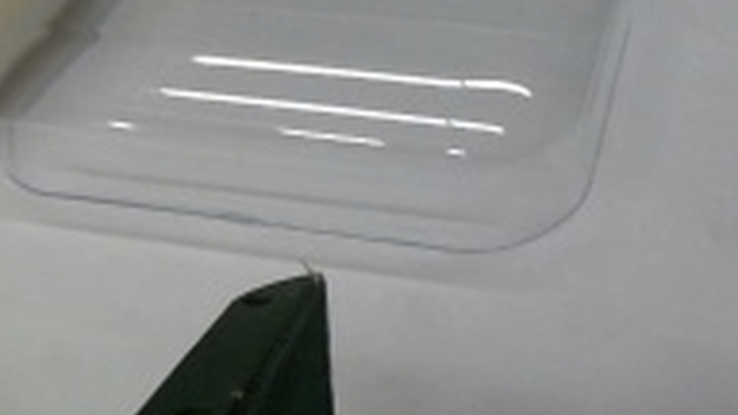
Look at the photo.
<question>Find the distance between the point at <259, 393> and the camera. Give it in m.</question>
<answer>0.075m.</answer>
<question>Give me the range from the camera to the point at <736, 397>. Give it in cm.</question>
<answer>12.4cm.</answer>
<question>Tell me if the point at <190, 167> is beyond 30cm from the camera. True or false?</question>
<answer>False.</answer>
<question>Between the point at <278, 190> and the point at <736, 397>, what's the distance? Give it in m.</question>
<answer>0.097m.</answer>
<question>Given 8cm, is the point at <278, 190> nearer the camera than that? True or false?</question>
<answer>False.</answer>
